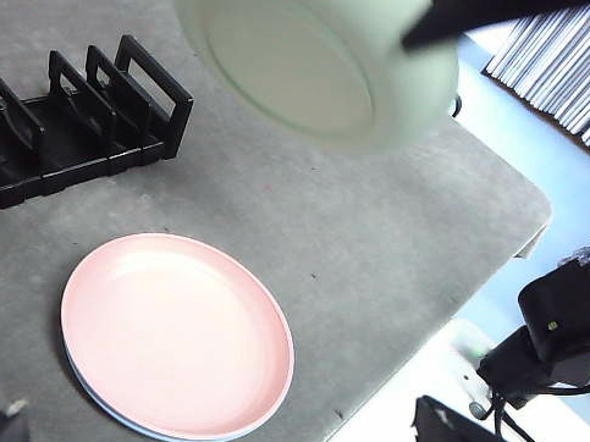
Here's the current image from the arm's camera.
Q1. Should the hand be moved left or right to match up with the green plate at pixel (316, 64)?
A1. Hmm, right.

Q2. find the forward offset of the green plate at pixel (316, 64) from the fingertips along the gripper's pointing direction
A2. Roughly 262 mm.

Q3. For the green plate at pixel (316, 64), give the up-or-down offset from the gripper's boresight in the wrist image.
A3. About 77 mm up.

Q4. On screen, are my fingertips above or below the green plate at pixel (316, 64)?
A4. In the image, the fingertips are below the green plate at pixel (316, 64).

